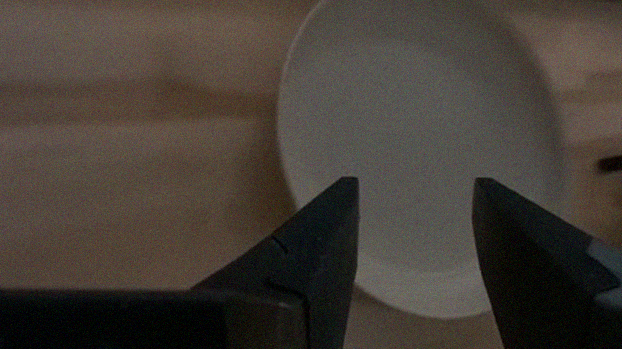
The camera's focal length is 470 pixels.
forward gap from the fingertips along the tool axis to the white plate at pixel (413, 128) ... 17.8 cm.
